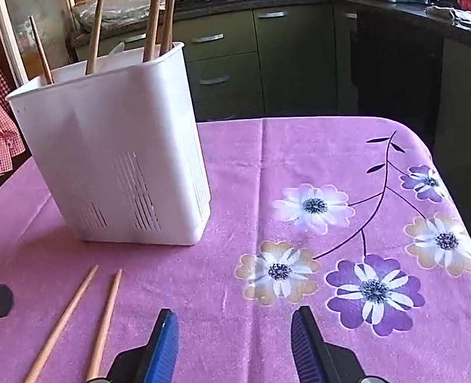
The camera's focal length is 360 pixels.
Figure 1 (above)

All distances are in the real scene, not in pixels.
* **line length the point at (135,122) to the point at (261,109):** 66.6 inches.
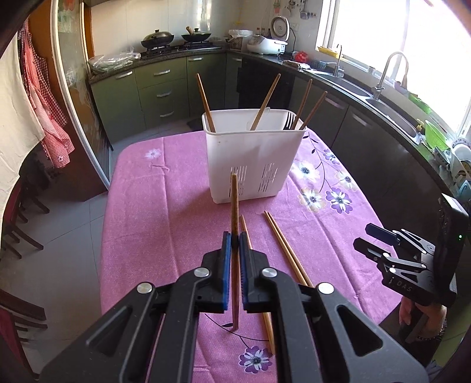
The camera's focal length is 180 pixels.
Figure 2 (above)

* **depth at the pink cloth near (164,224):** 11.9 inches.
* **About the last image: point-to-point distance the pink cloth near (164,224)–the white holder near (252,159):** 7.4 inches.
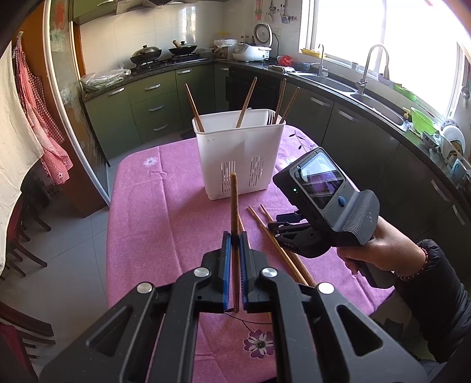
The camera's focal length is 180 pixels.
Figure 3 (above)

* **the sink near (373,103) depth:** 32.6 inches.
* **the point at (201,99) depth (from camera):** 66.4 inches.
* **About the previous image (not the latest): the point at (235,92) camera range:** 61.8 inches.
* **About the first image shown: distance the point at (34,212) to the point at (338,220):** 13.6 inches.
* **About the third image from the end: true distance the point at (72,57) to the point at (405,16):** 58.0 inches.
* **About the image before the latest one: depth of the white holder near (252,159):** 10.1 inches.
